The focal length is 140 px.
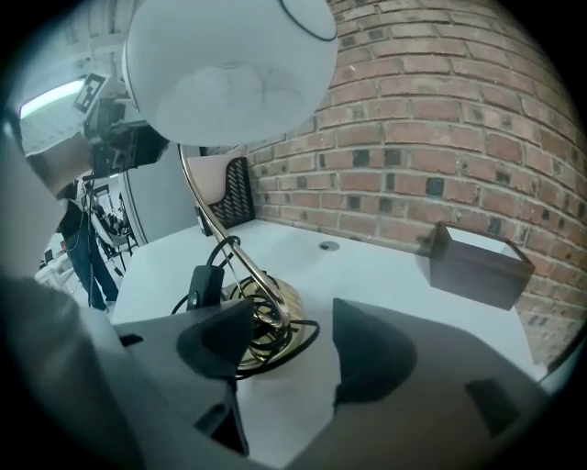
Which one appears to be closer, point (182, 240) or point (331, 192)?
point (331, 192)

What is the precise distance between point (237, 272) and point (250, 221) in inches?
15.53

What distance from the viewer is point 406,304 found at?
0.566 feet

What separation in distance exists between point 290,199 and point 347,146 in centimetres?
26.5

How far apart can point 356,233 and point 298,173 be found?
268 millimetres

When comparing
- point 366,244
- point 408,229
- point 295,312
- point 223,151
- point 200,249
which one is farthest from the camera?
point 223,151

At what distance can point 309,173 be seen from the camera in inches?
16.34

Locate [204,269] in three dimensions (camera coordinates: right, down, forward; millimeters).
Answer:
(-64, 26, 89)

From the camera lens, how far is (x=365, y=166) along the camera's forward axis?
30.4 cm

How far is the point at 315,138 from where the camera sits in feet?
1.164

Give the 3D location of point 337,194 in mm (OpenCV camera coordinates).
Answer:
(128, -113, 380)

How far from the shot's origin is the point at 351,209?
369 mm

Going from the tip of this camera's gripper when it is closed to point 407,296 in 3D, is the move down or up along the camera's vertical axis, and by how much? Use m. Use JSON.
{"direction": "down", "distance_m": 0.054}

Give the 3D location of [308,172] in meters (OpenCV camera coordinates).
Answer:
(0.048, -0.194, 0.415)

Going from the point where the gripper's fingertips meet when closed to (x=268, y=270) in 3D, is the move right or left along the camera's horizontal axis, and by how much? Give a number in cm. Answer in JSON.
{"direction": "left", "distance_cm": 4.9}

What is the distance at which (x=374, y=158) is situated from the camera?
0.283m

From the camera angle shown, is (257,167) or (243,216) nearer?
(257,167)

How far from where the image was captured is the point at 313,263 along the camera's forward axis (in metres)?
0.311

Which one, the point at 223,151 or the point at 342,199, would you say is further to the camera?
the point at 223,151

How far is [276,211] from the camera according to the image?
57.7 cm

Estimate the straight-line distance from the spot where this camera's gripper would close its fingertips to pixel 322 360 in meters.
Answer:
0.107

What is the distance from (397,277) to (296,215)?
37.5 centimetres

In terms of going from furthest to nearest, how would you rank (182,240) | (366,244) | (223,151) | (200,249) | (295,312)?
1. (223,151)
2. (182,240)
3. (200,249)
4. (366,244)
5. (295,312)

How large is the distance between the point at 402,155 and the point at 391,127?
0.231 ft

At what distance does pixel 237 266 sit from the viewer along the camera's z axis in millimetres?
322

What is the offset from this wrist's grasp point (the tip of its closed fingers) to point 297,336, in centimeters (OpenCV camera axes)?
(1.2, 6.7, 3.4)

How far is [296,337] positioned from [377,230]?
326mm
